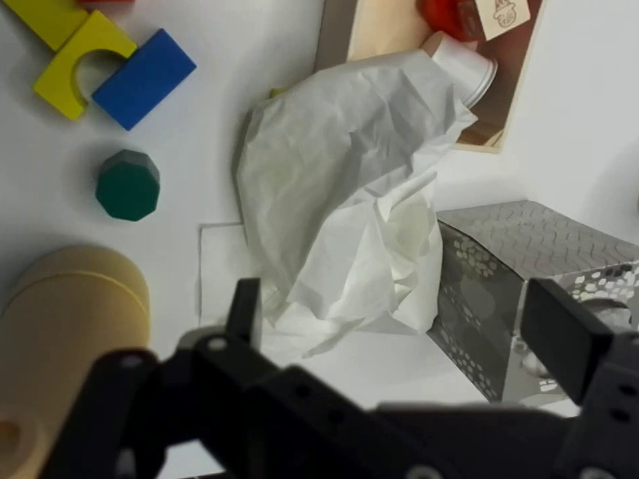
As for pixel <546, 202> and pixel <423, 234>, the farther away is pixel <546, 202>.
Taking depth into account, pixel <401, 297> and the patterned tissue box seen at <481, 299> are 6 centimeters apart.
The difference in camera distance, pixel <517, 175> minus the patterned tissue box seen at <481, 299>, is 9 centimeters.
